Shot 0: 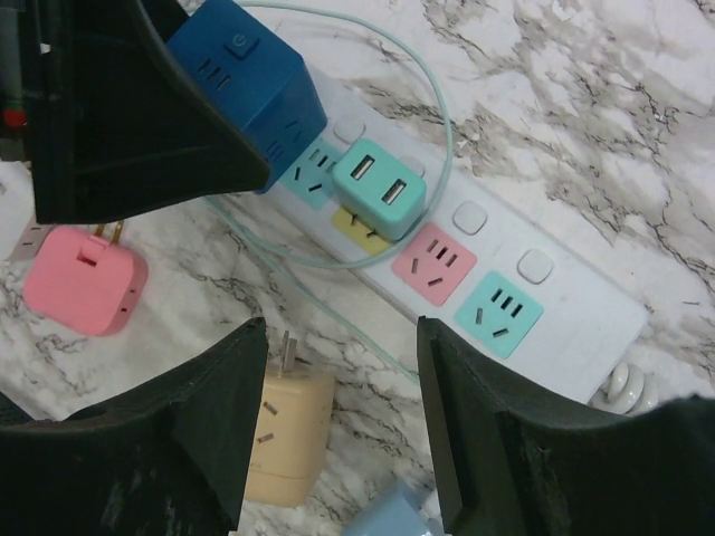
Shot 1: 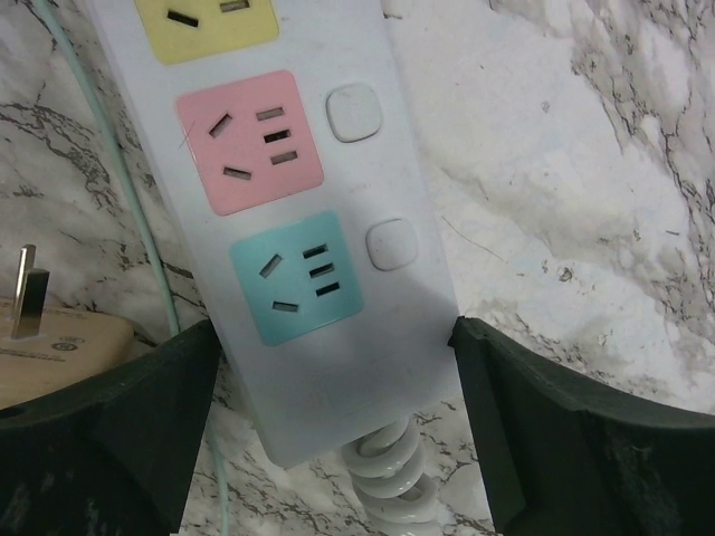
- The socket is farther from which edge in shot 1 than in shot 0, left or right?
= right
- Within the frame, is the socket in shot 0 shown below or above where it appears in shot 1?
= below
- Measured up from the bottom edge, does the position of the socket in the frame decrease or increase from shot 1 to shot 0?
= decrease
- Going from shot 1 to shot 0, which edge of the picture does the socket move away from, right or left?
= left
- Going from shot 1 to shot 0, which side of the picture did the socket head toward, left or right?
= right
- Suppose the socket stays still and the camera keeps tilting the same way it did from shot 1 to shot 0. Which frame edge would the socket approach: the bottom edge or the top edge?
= the bottom edge
